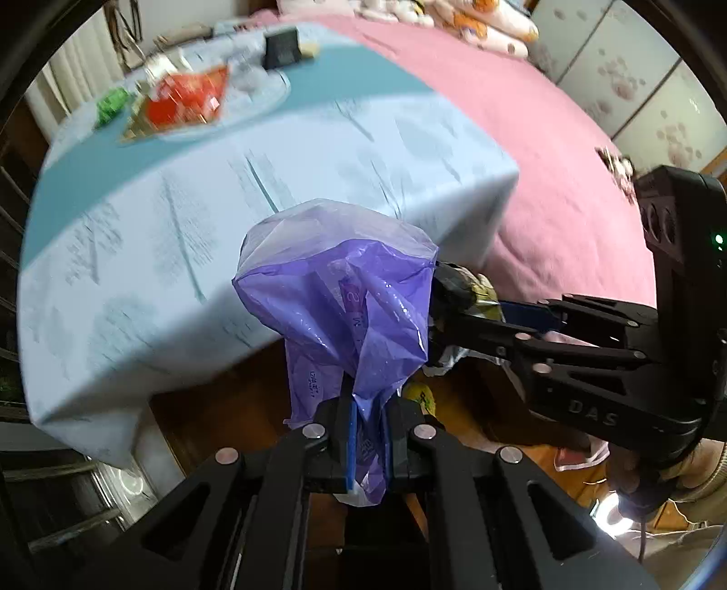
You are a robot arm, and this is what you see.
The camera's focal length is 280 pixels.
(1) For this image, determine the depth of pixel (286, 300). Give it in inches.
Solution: Its depth is about 4 in.
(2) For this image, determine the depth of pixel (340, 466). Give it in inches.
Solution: Its depth is about 3 in.
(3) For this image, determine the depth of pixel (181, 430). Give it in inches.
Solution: Its depth is about 26 in.
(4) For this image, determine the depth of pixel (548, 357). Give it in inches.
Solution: Its depth is about 4 in.
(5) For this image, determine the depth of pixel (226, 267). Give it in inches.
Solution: Its depth is about 7 in.
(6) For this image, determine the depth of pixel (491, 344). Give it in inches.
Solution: Its depth is about 5 in.
